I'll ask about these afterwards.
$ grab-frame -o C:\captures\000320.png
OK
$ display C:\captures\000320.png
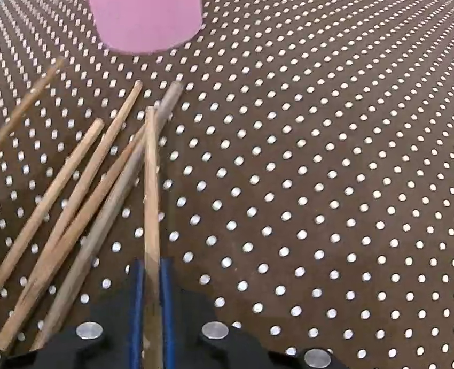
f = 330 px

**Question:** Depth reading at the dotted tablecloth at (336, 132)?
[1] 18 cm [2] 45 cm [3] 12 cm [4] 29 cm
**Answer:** [1] 18 cm

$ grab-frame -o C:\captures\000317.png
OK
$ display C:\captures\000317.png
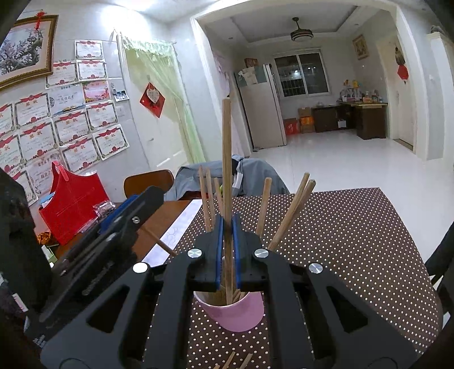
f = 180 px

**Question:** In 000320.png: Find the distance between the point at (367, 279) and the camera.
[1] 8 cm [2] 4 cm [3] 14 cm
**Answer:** [3] 14 cm

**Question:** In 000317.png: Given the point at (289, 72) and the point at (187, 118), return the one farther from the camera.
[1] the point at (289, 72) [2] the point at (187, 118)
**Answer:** [1] the point at (289, 72)

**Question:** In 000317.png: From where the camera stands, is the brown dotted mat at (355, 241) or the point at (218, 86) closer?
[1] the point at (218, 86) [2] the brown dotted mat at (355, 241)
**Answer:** [2] the brown dotted mat at (355, 241)

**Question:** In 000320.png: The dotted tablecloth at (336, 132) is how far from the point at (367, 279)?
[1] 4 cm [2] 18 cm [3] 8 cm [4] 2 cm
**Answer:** [3] 8 cm

